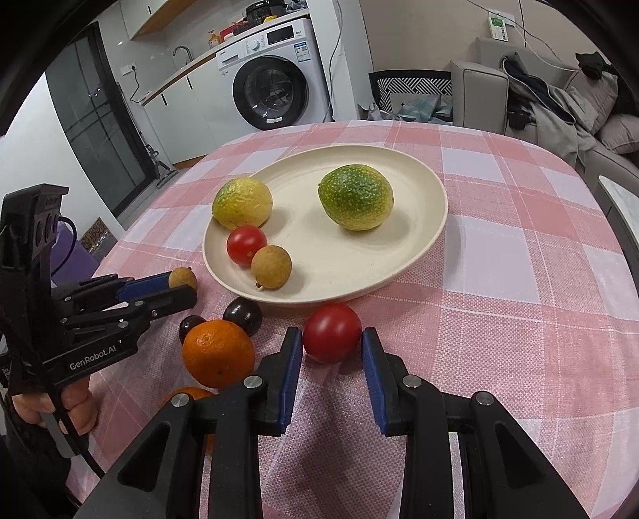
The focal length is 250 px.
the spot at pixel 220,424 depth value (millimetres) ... 54
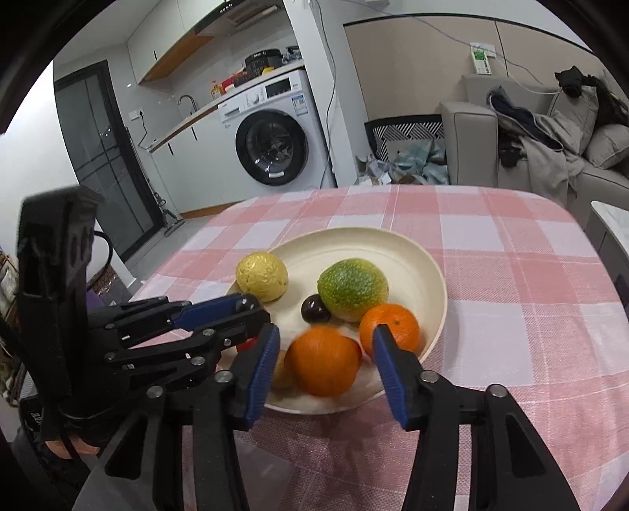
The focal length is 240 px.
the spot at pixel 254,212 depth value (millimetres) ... 446
